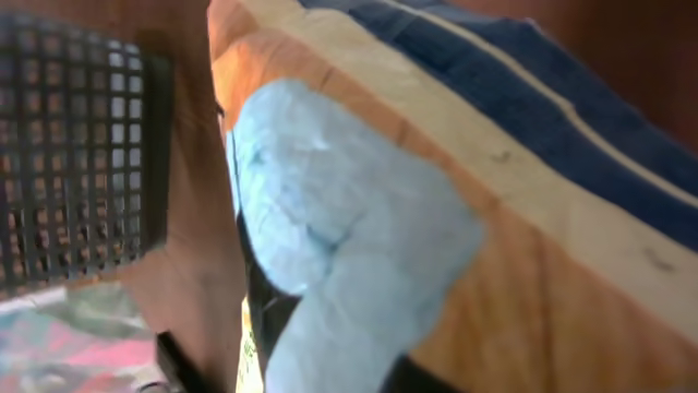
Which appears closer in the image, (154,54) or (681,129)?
(681,129)

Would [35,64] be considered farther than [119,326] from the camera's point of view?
No

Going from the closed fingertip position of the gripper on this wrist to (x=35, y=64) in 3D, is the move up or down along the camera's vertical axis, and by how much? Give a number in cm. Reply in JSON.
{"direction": "up", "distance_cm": 18.6}

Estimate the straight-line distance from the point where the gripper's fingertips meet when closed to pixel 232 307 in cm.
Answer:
40.1

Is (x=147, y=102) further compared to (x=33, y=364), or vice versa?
(x=33, y=364)

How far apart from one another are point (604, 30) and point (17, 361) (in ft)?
3.897

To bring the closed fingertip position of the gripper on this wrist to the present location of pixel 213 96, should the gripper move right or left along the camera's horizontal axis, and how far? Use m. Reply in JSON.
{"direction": "left", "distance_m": 0.169}

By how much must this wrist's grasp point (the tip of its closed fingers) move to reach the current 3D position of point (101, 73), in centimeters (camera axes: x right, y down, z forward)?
(-32.0, -19.4, 36.5)

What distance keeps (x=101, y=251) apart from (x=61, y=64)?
265 mm

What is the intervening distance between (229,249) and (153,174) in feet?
0.697

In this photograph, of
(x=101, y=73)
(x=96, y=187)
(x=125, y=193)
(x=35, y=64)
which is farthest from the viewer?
(x=125, y=193)

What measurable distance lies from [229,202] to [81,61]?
25.9 cm

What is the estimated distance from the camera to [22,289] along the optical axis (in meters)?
0.470

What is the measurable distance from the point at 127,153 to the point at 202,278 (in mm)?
212

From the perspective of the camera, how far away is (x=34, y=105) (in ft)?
1.367

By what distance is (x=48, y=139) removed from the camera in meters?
0.436

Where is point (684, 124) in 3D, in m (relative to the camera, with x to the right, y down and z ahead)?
(0.143, -0.029, 0.148)

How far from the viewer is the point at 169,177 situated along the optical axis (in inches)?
22.37

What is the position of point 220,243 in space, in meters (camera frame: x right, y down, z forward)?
(-0.162, 0.064, 0.459)

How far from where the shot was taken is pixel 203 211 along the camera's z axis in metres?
0.488

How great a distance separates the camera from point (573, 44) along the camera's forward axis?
0.567 feet

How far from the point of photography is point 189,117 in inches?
19.55

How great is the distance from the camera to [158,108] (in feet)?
1.728

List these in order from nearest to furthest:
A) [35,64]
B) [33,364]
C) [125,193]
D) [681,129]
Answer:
1. [681,129]
2. [35,64]
3. [125,193]
4. [33,364]

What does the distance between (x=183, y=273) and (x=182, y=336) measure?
117mm

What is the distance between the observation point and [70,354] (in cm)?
88.7

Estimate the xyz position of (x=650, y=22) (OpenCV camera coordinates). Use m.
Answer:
(0.133, -0.075, 0.153)
